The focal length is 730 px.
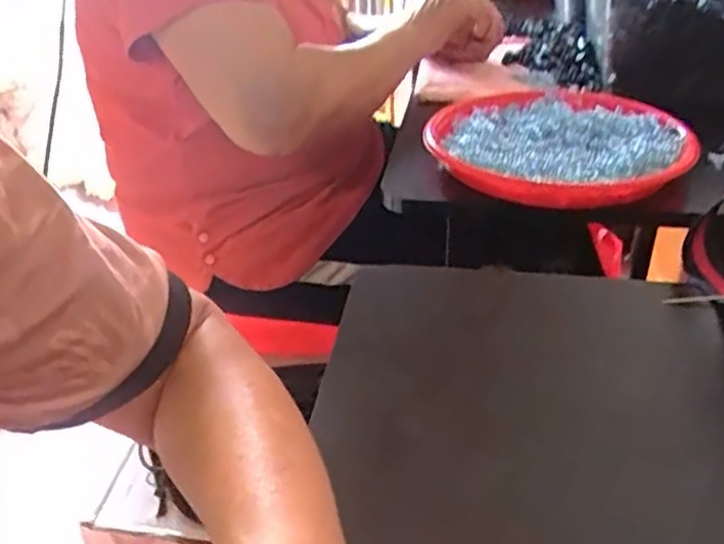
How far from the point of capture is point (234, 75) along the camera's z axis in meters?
0.757

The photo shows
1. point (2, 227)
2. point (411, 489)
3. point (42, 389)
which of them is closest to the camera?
point (2, 227)

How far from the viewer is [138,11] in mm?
777

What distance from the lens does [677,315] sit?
1.591ft

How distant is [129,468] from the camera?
0.746 meters

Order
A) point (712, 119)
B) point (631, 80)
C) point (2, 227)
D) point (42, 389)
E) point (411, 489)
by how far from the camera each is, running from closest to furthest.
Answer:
1. point (2, 227)
2. point (42, 389)
3. point (411, 489)
4. point (712, 119)
5. point (631, 80)

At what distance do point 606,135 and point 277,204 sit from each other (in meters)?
0.389

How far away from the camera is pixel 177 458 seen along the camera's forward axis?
0.332 m

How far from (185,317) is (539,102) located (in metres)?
0.543

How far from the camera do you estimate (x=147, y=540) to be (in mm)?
702

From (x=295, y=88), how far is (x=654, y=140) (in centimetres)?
35.4

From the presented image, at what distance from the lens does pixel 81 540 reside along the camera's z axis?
715mm

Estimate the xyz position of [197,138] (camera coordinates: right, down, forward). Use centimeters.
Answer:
(-19.0, -15.4, 84.7)

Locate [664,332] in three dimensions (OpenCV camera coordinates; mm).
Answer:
(192, 39, 466)

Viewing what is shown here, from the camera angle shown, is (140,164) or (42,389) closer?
(42,389)

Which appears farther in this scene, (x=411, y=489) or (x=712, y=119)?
(x=712, y=119)

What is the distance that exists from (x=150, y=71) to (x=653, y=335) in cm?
57.8

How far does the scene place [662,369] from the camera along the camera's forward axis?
44.6 centimetres

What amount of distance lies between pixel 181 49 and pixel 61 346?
54.2 centimetres

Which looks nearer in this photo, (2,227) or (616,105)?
(2,227)

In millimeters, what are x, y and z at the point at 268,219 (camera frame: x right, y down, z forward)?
(-114, -64, 892)

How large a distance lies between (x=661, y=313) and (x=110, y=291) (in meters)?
0.352

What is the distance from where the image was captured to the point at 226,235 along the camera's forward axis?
2.902 feet
